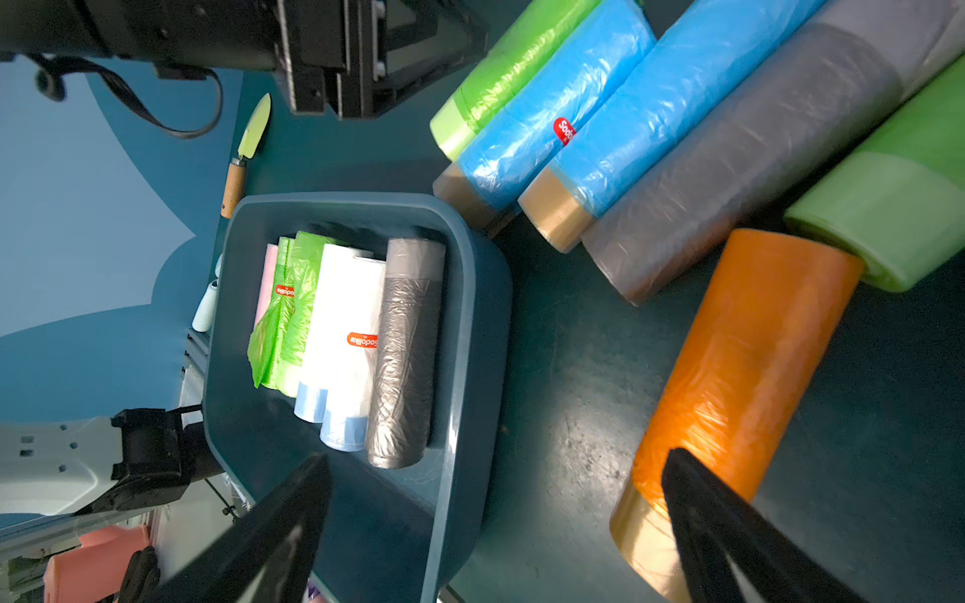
**You're trying to reach the orange roll at (742, 366). Move left or right?
1: right
2: left**
1

**How far into the scene is the orange roll at (742, 366), counting from the camera?
1: 135 millimetres
2: 357 millimetres
3: 83 millimetres
4: 220 millimetres**
1

